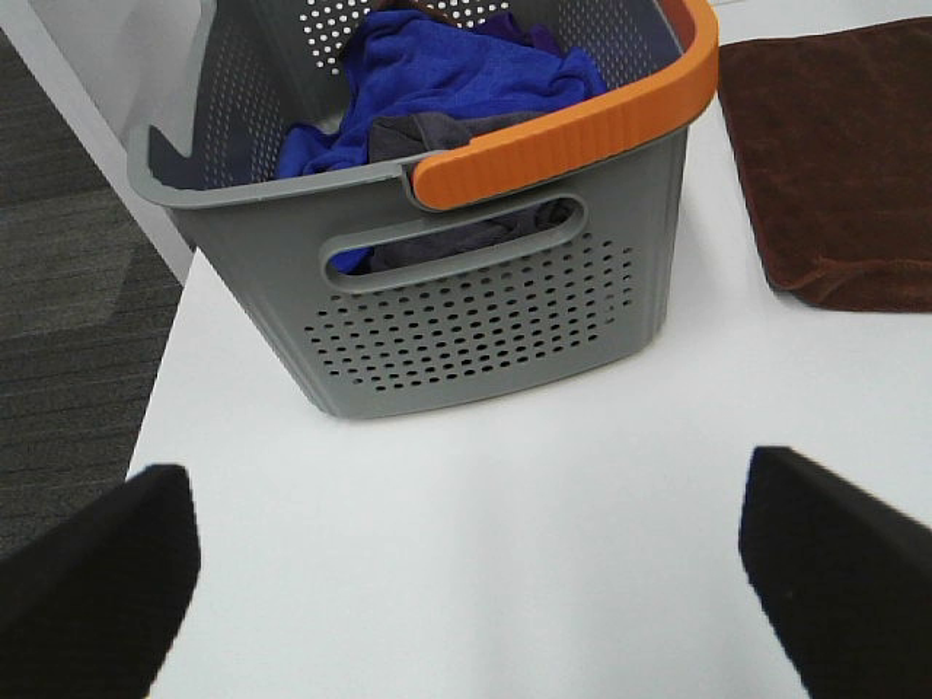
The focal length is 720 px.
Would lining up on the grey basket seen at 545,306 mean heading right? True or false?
True
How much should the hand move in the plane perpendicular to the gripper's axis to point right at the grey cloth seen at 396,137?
Left 4.1cm and up 1.1cm
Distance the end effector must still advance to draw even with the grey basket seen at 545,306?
24.7cm
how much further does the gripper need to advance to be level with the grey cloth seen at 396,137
41.9cm
